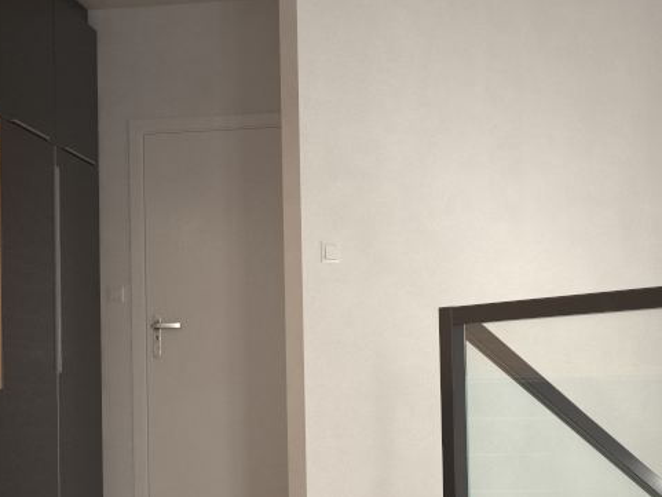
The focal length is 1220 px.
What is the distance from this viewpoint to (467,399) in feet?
11.0

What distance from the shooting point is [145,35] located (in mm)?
6159

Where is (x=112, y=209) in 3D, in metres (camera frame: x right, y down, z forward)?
(-1.09, -0.19, 6.09)

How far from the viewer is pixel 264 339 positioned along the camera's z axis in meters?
5.90

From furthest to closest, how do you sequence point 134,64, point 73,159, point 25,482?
1. point 134,64
2. point 73,159
3. point 25,482

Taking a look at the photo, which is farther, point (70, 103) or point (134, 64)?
point (134, 64)

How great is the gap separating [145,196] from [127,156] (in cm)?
22

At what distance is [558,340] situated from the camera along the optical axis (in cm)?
309

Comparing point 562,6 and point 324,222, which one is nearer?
point 324,222

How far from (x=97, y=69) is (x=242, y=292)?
1342 millimetres

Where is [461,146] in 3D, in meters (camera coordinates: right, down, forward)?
(0.51, -0.40, 4.82)

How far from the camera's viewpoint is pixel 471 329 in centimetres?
334

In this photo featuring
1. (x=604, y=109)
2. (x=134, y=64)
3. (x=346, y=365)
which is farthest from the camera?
(x=134, y=64)

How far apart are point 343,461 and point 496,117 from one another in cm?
156

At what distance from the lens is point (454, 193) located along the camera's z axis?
15.6ft

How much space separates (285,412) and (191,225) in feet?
3.38

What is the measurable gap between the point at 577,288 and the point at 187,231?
1965 mm

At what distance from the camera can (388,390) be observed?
14.7ft

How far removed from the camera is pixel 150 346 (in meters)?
5.98

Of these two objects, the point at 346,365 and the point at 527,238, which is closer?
the point at 346,365

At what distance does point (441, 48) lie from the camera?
15.8 ft

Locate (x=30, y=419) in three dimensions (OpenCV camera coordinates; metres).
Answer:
(-1.26, 0.71, 5.07)

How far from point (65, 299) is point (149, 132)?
1022mm
